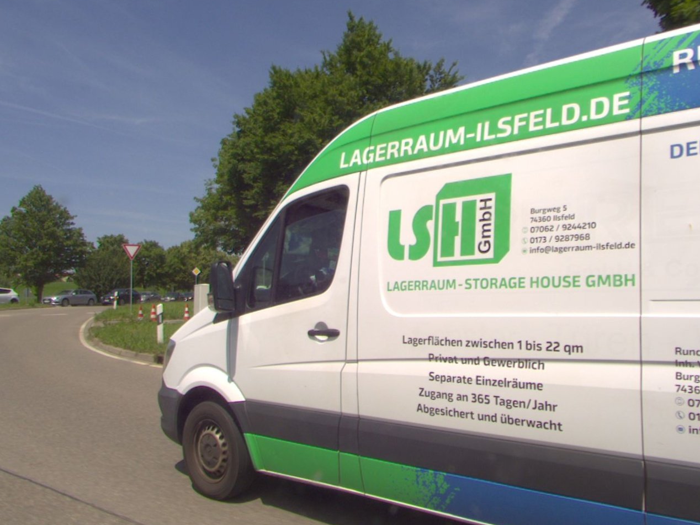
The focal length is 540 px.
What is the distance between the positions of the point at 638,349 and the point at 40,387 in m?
8.93

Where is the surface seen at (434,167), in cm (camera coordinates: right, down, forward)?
(47, -50, 294)

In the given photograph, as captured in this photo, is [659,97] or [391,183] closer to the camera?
[659,97]

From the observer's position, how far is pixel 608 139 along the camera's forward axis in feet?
7.82

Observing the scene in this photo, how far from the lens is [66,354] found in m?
13.1

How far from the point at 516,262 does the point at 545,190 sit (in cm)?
36

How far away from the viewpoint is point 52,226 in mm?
53535

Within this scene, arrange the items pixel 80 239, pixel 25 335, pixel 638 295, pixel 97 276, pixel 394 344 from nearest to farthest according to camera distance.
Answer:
pixel 638 295 → pixel 394 344 → pixel 25 335 → pixel 80 239 → pixel 97 276

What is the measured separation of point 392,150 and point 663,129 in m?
1.44

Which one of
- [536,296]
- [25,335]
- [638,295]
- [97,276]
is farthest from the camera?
[97,276]

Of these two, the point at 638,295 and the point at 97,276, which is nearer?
the point at 638,295

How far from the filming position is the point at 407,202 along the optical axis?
3.00 meters

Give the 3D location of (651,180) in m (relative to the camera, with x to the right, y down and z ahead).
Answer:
(1.30, -0.34, 2.25)

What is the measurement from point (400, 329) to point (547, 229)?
3.02ft

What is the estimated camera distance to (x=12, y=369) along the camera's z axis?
35.1 ft

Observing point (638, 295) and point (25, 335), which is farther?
point (25, 335)

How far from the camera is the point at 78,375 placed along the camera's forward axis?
392 inches

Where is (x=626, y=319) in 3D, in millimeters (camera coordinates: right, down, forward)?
(1183, 232, 2212)

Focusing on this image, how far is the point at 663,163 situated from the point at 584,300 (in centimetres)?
65

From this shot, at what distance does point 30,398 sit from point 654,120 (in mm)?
8187

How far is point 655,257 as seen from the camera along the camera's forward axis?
2.18 m

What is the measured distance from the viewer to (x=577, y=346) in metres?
2.31

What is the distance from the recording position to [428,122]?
303cm
